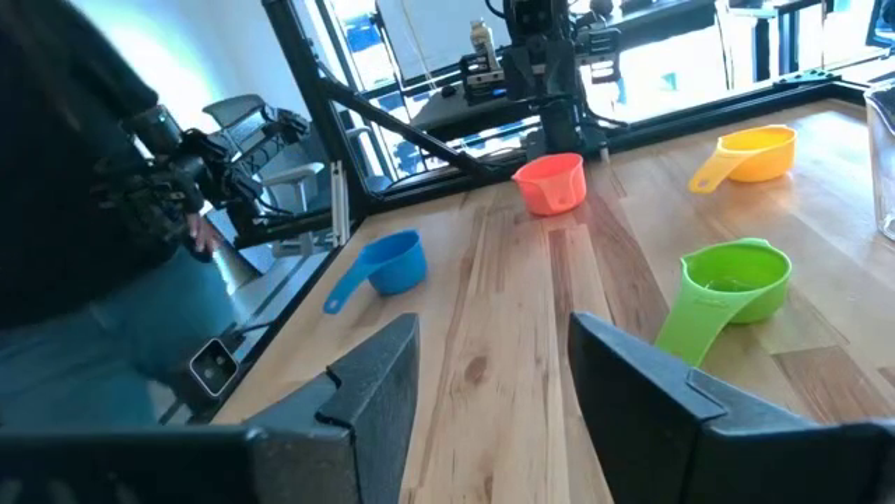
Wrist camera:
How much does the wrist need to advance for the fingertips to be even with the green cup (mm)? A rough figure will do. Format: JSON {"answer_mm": 216}
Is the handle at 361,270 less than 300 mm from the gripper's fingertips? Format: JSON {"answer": false}
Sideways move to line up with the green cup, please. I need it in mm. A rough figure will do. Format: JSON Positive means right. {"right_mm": 198}
